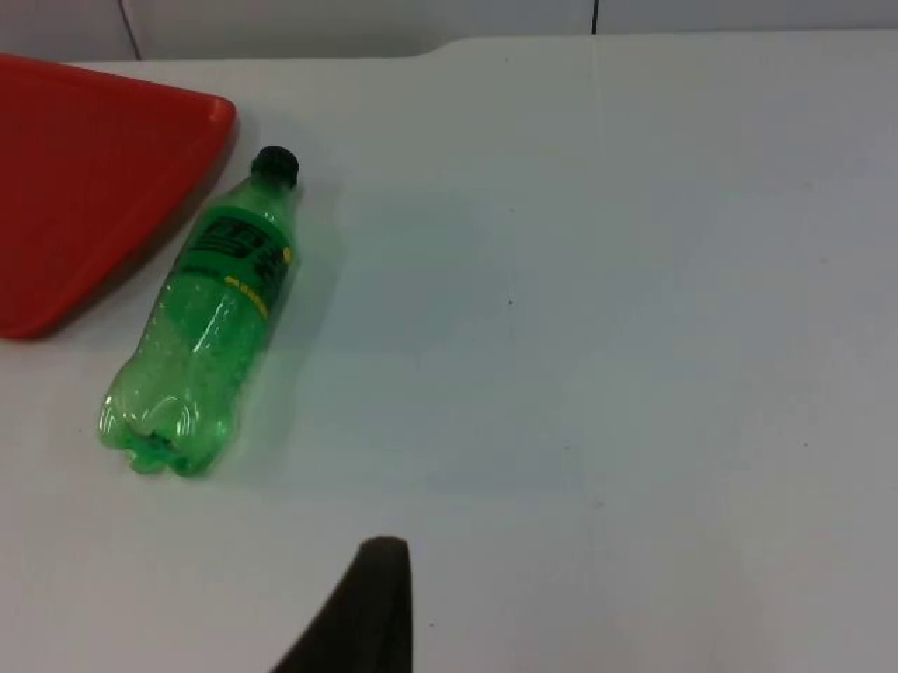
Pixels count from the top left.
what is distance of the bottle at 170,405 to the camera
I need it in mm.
441 millimetres

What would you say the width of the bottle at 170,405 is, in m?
0.063 metres

